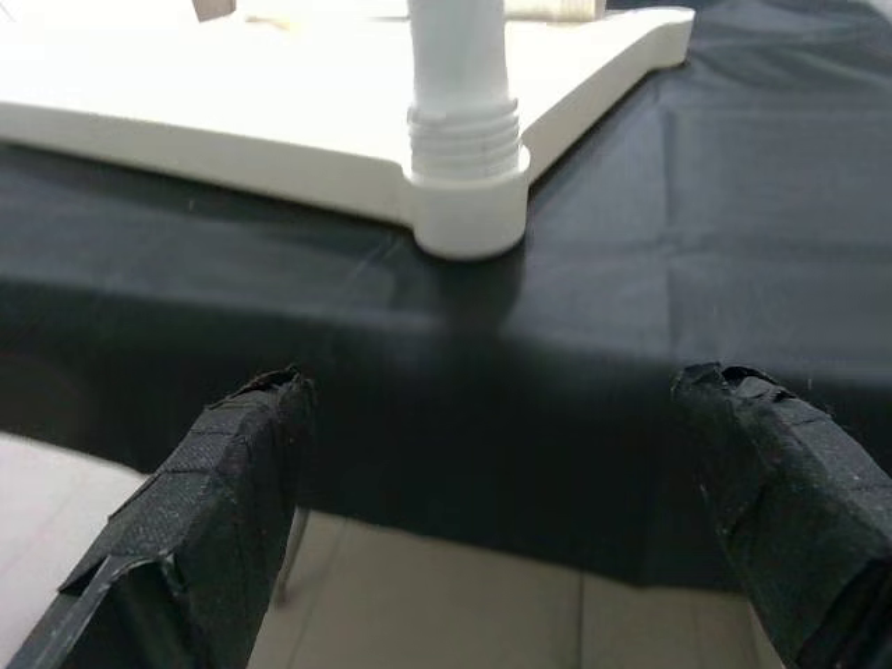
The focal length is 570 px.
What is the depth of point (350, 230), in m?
0.251
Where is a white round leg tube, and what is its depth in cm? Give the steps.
Location: (466, 170)
Edge pixels: (409, 129), (519, 129)
Apparent size = 519 − 409 = 110 px
Actual size ≈ 4.1 cm
Depth = focal length × actual size ÷ apparent size = 570 × 4.1 ÷ 110 = 21.2 cm
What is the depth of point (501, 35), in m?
0.195
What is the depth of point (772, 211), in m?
0.234
